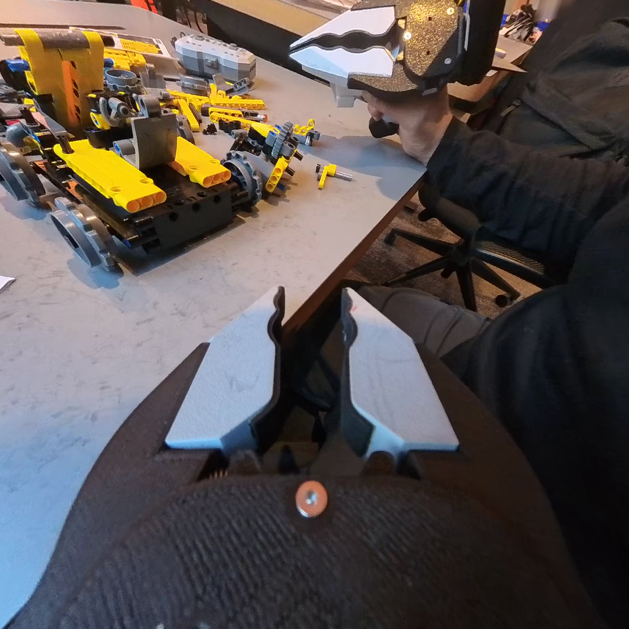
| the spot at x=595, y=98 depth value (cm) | 61.9 |
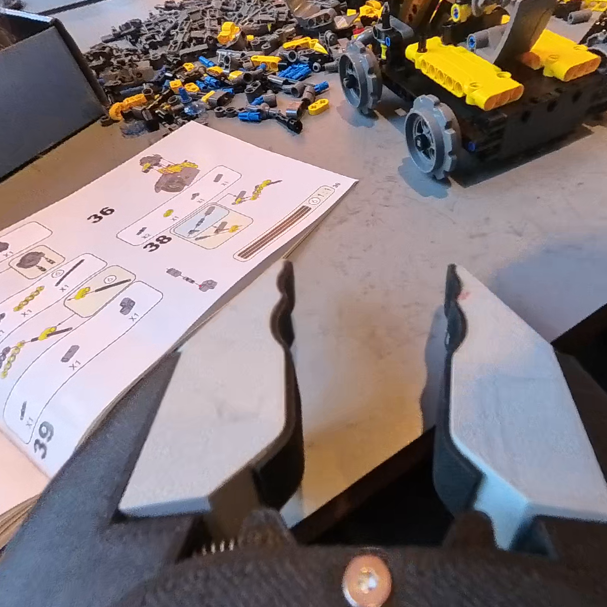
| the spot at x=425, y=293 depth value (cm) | 16.5 |
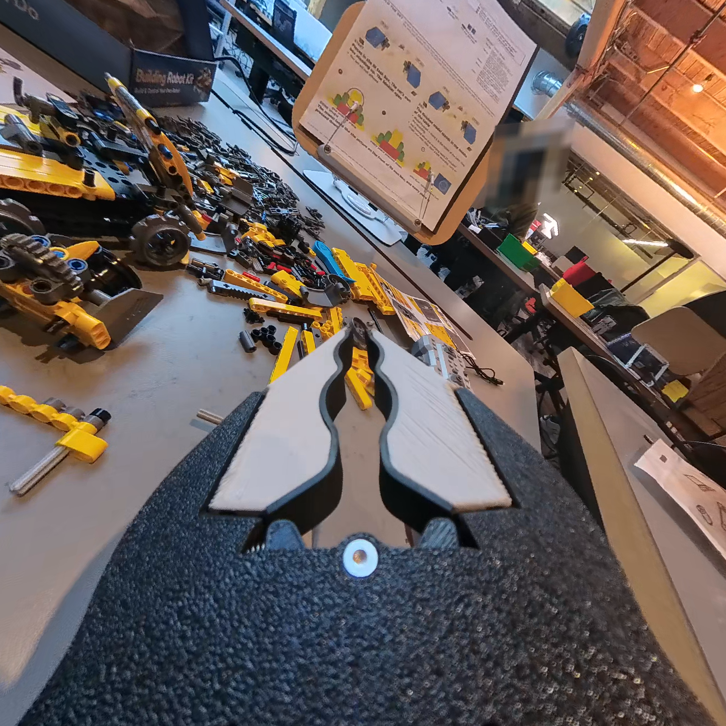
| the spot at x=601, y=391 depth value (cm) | 48.0 |
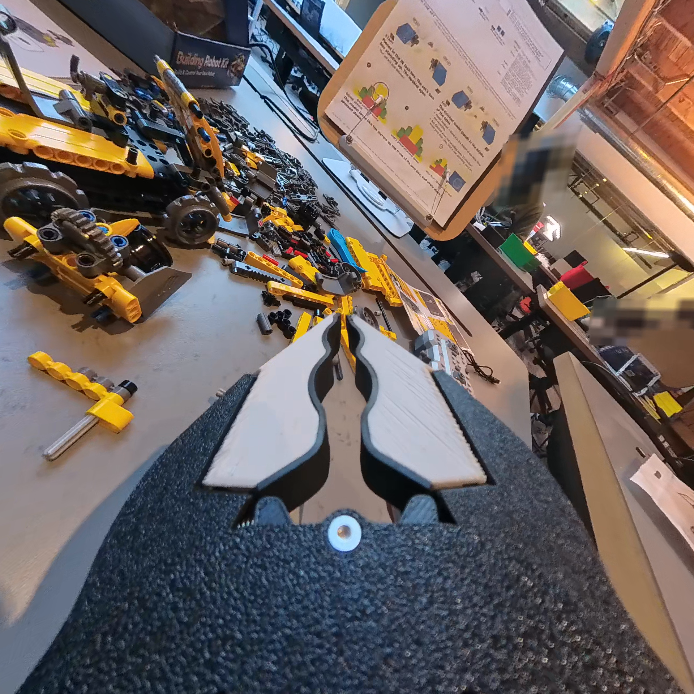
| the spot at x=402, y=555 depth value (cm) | 4.9 |
